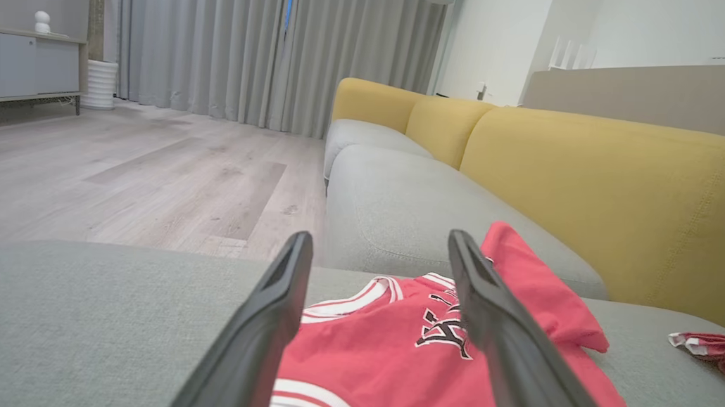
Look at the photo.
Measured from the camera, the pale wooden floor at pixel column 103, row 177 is 1.5 meters away.
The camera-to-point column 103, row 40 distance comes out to 2.7 meters.
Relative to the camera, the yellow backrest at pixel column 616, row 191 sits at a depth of 0.8 meters.
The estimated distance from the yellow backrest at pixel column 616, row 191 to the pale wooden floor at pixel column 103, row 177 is 1.8 meters.
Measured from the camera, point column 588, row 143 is 0.9 meters away.
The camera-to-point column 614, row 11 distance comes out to 1.6 meters.
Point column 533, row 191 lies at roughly 1.1 meters from the camera.
